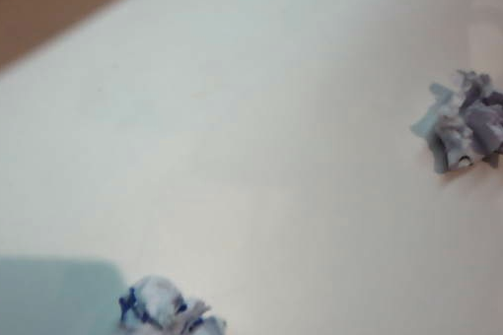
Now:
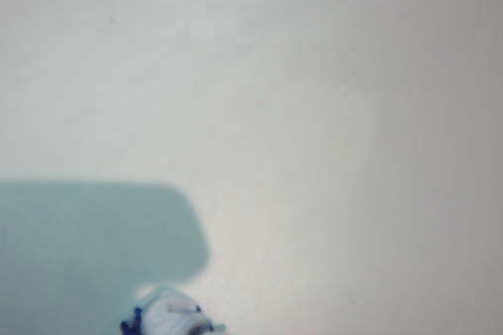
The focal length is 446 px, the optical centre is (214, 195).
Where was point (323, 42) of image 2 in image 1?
[257, 114]
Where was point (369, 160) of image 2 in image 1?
[290, 194]
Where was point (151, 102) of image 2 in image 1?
[136, 153]
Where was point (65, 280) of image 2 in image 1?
[73, 278]
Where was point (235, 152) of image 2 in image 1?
[196, 188]
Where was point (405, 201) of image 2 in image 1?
[316, 222]
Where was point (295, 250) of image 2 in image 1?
[239, 257]
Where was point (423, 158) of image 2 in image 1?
[327, 193]
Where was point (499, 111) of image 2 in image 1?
[379, 161]
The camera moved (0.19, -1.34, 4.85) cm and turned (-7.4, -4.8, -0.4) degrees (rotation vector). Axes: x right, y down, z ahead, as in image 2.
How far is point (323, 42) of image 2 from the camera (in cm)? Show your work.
Match in image 1: (257, 114)
Lens distortion: small
Without the rotation = (257, 114) rotated by (7.4, 4.8, 0.4) degrees = (298, 52)
Parallax in x = 298 - 323 = -25 px
Pixels from centre = 298 - 214 = 84 px
Depth = (focal length · move right - pixels from centre · move ahead) / parallax = (446 · 0.19 - 84 · 4.85) / (-25) = (84.74 - 407.4) / (-25) = -322.66 / (-25) = 12.9 cm
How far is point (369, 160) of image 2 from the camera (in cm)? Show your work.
Match in image 1: (290, 194)
Lens distortion: small
Without the rotation = (290, 194) rotated by (7.4, 4.8, 0.4) degrees = (330, 136)
Parallax in x = 330 - 369 = -39 px
Pixels from centre = 330 - 214 = 116 px
Depth = (focal length · move right - pixels from centre · move ahead) / parallax = (446 · 0.19 - 116 · 4.85) / (-39) = (84.74 - 562.6) / (-39) = -477.86 / (-39) = 12.3 cm
